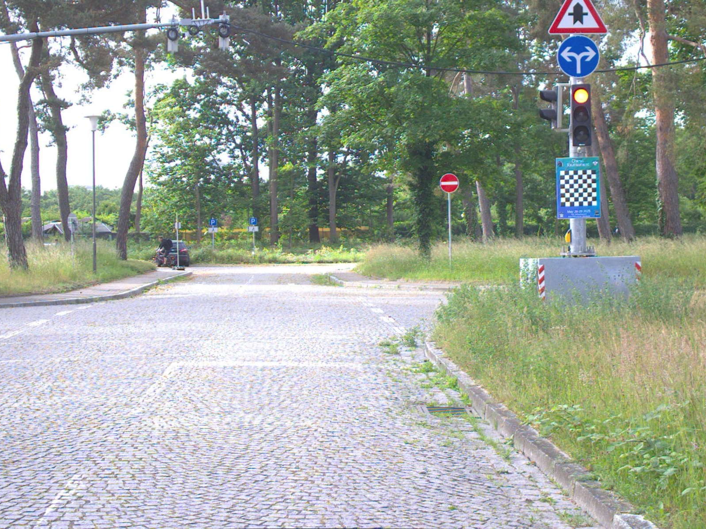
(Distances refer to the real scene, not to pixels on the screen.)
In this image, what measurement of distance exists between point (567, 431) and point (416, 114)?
40686mm

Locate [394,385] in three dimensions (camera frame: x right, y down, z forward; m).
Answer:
(0.43, 1.24, 15.56)

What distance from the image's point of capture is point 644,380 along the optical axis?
10.2m

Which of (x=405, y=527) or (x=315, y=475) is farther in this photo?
(x=315, y=475)

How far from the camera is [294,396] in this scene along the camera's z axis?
14.3 meters

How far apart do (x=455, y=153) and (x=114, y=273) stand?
13784 mm

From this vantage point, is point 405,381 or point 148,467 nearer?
point 148,467

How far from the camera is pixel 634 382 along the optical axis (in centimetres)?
1041

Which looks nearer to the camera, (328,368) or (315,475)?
(315,475)

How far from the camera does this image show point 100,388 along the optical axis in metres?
15.0

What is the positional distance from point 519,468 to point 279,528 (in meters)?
3.19

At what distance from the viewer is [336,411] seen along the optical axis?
13148 mm

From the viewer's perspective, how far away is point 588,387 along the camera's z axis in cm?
1215

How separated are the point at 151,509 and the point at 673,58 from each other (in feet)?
126

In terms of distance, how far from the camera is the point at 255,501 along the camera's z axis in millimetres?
8657

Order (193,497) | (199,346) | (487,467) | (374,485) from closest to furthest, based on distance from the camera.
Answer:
(193,497)
(374,485)
(487,467)
(199,346)

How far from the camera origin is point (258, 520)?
825cm

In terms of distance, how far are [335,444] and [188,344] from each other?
966 cm

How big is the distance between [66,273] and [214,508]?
35.9m

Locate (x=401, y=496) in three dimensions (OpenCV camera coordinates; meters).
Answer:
(0.29, 1.38, 9.06)

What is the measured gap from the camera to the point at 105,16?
40.6 metres

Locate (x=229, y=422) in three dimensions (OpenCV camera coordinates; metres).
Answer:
(-0.99, 1.27, 12.17)

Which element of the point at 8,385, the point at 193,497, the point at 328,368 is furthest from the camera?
the point at 328,368
